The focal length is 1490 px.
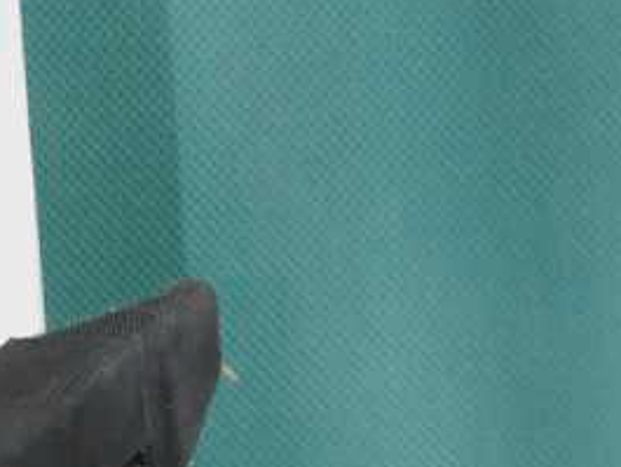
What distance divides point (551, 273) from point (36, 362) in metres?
0.107

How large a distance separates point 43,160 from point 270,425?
0.053m

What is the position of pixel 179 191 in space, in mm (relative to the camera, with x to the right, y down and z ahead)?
(-20, -6, 229)

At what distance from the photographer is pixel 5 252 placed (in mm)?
195

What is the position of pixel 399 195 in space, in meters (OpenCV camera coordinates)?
(0.014, -0.006, 0.227)

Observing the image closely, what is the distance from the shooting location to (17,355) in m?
0.145

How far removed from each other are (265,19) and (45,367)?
10.2 cm

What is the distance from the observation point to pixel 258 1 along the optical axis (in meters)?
0.228

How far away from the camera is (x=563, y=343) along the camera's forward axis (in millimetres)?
226

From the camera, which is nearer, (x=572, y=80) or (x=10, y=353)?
(x=10, y=353)

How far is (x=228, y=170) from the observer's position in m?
0.229

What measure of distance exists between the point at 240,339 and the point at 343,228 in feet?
0.076

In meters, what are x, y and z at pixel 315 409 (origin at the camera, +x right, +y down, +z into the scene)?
(0.001, 0.027, 0.229)

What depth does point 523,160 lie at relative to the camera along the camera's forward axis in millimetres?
226

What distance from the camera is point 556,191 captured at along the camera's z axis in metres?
0.225

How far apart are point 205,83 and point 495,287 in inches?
2.12

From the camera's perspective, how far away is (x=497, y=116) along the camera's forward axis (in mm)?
226

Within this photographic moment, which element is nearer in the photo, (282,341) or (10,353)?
(10,353)

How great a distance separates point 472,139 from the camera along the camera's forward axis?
0.742ft

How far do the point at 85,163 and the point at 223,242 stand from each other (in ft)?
0.079
